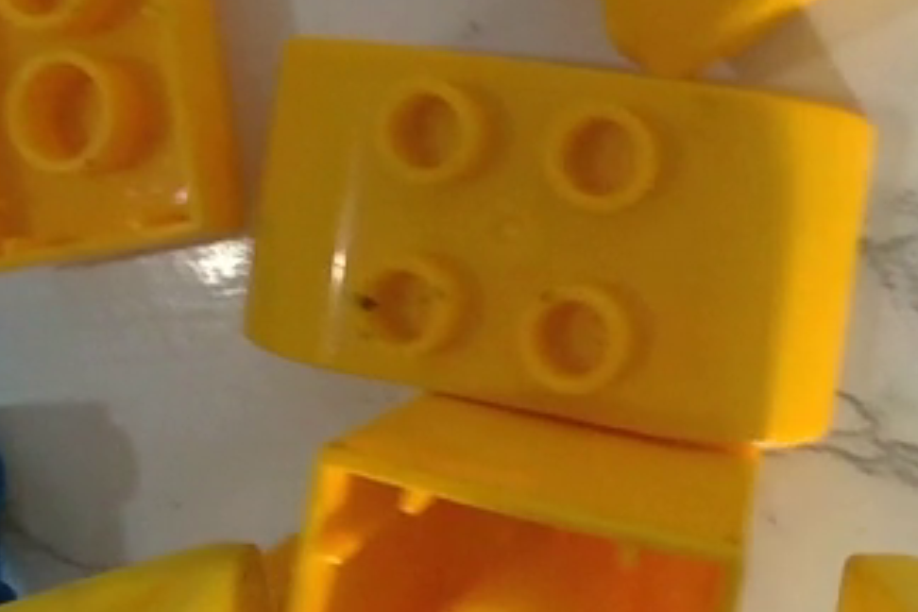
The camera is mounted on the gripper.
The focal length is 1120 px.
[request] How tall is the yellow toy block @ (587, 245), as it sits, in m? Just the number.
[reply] 0.024
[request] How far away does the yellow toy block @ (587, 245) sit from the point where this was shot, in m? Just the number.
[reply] 0.098
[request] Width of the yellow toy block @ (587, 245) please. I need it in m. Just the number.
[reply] 0.031
